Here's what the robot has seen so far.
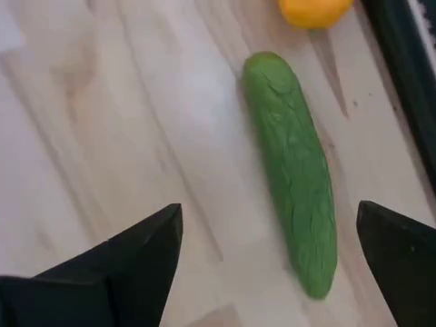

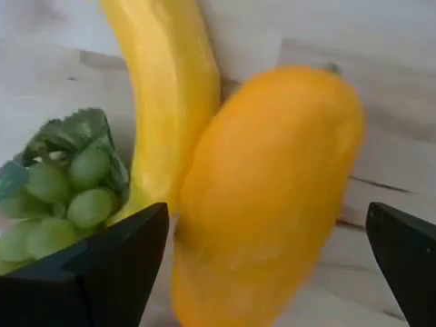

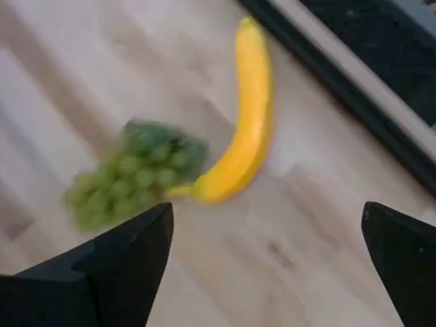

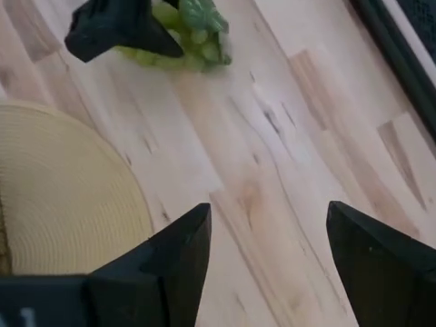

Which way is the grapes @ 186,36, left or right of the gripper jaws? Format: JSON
{"result": "left"}
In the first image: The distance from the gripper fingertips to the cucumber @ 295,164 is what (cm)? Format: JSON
{"result_cm": 7.9}
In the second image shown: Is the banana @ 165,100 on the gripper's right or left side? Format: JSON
{"result": "left"}
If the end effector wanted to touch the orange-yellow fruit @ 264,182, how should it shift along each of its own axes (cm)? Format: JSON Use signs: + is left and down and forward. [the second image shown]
{"left_cm": 0.2, "down_cm": -1.6, "forward_cm": -0.6}
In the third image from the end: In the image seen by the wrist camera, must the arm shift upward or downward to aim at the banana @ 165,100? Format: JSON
{"result": "up"}
